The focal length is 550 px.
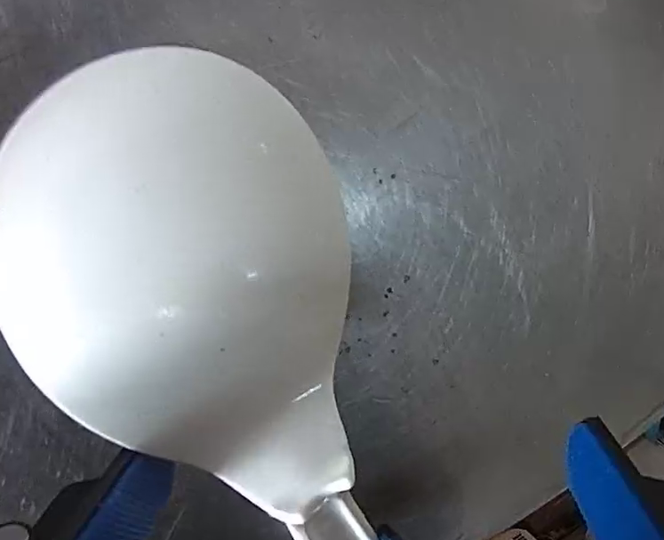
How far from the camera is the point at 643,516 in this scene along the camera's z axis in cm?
7.6

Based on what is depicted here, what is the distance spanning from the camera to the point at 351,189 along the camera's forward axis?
0.139 meters

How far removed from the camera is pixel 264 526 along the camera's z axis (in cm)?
15.7

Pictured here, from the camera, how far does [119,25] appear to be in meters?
0.099

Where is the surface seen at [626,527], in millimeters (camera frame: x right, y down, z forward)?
(52, 46, 80)

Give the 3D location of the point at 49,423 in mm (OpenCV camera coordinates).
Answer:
(-73, 39, 124)

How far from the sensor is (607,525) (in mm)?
87

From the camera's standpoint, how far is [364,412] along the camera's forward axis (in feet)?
0.547

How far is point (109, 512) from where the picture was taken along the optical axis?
0.291ft

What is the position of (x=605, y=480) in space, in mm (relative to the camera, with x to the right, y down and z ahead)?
(53, 41, 91)

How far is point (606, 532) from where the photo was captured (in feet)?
0.284

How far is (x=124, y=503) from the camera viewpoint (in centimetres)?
9.5
